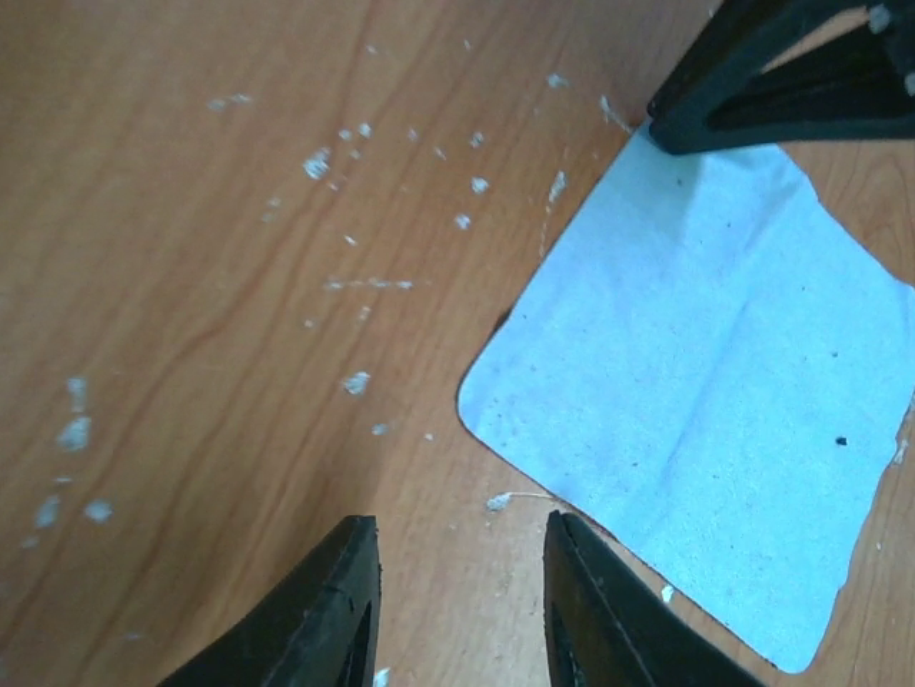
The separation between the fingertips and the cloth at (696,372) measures 4.1 in.
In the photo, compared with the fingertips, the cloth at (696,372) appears higher.
